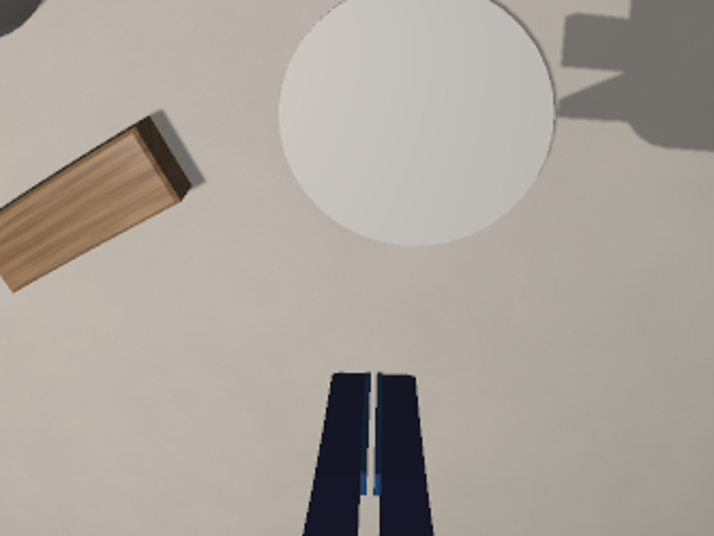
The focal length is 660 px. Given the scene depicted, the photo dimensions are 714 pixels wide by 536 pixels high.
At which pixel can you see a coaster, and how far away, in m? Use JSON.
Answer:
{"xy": [417, 112], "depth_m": 0.230}

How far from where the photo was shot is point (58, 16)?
219 mm

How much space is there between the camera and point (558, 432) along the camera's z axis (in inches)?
12.00

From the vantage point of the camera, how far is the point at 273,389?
296 millimetres

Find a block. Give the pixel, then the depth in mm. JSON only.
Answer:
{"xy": [82, 204], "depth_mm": 235}

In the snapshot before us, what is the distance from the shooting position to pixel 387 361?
286 millimetres

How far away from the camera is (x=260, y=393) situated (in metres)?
0.298

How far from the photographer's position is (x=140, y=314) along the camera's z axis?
280 millimetres

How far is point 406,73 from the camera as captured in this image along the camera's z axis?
0.223m

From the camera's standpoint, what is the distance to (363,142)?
236 millimetres
